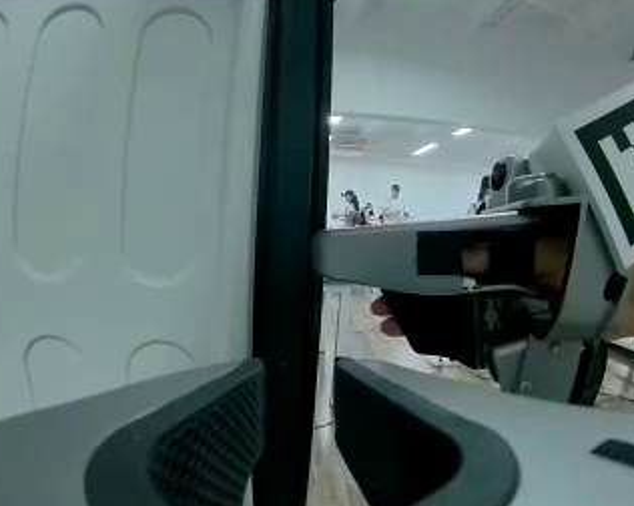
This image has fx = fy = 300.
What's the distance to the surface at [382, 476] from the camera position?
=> Around 9.4 centimeters.
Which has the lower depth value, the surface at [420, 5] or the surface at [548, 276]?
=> I'd say the surface at [548, 276].
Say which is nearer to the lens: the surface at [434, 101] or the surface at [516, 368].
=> That's the surface at [516, 368].
